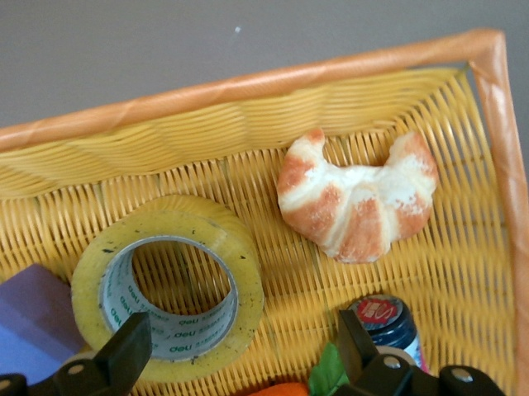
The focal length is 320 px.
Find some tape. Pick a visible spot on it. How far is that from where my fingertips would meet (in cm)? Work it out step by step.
Where the fingertips would meet: at (245, 315), depth ≈ 16.4 cm
Tape: at (249, 281), depth ≈ 18.9 cm
Forward = object depth − fingertip depth = 18.9 − 16.4 = 2.5 cm
Right of the fingertips ≈ 0.1 cm
Down from the fingertips ≈ -1.1 cm
Distance = √(forward² + right² + down²) = √(2.5² + 0.1² + (-1.1)²) = 2.7 cm
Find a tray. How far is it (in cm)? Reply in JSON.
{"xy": [249, 87], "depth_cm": 15.1}
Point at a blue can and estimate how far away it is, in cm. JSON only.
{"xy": [384, 322], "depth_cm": 21.2}
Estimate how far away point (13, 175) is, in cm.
18.1
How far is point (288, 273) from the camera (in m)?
0.243
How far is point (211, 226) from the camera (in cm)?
18.1
